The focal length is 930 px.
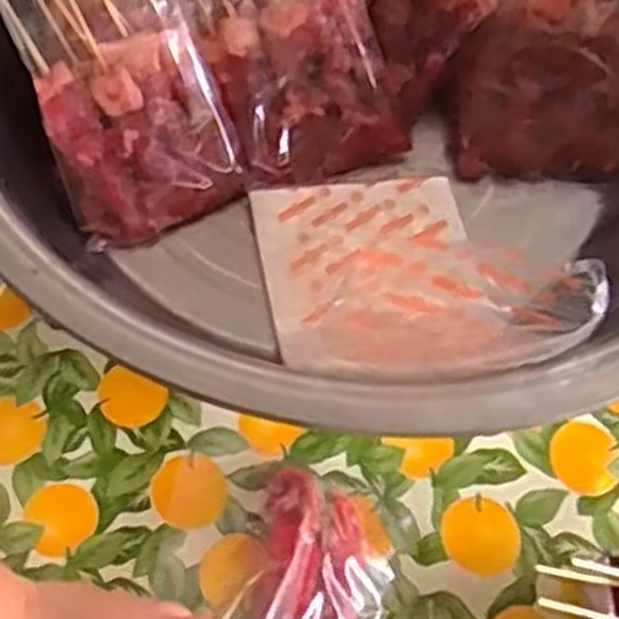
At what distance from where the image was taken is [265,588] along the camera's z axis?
0.586 m

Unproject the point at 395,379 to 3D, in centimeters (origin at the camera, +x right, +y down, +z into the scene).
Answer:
(4.4, 3.6, 51.9)

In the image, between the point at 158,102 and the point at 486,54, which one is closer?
the point at 158,102

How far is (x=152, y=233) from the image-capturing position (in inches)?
26.42

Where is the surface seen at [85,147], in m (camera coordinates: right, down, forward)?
(-0.159, -0.115, 0.645)

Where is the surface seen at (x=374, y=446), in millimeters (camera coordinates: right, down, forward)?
(40, 88, 639)

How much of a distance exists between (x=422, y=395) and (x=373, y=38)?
31.8 centimetres

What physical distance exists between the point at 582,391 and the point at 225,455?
23.0cm

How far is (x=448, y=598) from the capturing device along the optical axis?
0.608 metres

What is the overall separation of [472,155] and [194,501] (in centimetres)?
33.0

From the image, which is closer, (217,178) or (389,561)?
(389,561)

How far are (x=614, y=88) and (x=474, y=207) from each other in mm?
137

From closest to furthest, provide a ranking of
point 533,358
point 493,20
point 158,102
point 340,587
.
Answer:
1. point 533,358
2. point 340,587
3. point 158,102
4. point 493,20

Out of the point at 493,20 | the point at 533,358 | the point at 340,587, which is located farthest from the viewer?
the point at 493,20

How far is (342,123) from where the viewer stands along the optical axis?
698mm

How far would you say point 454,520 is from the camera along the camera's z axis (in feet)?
2.055

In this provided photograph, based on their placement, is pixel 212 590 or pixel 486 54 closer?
pixel 212 590

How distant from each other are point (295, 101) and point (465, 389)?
273 millimetres

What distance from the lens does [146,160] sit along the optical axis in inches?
25.49

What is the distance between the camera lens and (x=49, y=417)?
2.018 feet

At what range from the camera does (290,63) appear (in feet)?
2.218

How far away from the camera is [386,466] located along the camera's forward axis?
635 millimetres

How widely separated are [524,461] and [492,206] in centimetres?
19.3
